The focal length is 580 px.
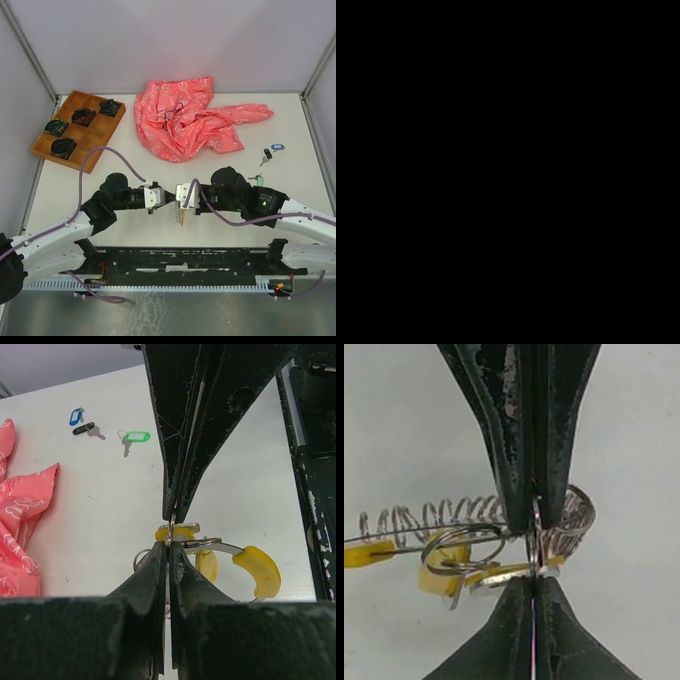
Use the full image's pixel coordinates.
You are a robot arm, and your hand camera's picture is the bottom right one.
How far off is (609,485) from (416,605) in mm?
142

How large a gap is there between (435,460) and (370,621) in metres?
0.10

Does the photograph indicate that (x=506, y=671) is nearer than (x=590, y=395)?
Yes

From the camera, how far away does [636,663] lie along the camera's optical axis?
1.198ft

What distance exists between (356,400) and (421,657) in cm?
14.4

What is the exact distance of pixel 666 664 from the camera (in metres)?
0.37

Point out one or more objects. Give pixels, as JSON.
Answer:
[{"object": "keyring", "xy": [464, 566]}]

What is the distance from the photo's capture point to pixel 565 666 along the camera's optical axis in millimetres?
87

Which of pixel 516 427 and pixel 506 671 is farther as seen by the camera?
pixel 516 427

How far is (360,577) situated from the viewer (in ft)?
1.02

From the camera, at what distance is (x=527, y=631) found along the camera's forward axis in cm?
10.4

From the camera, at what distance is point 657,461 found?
1.252 ft

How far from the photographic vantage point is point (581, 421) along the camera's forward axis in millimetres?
365

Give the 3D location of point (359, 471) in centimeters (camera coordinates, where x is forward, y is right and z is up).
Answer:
(31.6, -8.2, 2.1)

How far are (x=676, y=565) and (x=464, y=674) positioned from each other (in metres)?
0.32

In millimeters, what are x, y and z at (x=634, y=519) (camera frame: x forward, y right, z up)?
(372, 80, -5)

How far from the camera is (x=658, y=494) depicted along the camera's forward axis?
380mm
